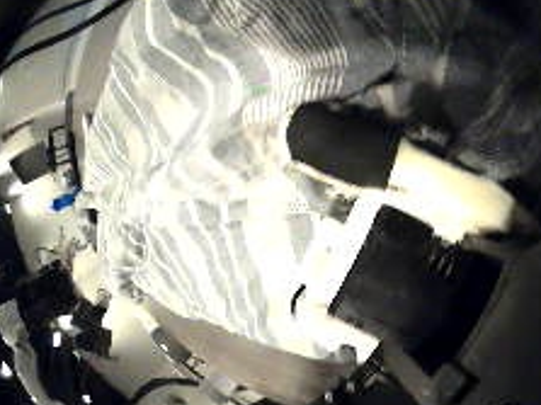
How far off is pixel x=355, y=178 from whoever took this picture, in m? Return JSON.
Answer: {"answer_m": 0.044}
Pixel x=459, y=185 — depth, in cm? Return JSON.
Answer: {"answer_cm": 2.9}
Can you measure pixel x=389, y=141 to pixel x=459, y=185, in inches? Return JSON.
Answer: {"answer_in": 0.8}
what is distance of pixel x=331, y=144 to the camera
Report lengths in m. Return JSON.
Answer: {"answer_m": 0.045}
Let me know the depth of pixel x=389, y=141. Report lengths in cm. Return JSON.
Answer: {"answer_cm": 3.8}
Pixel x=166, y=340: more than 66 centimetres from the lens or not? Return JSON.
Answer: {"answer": true}
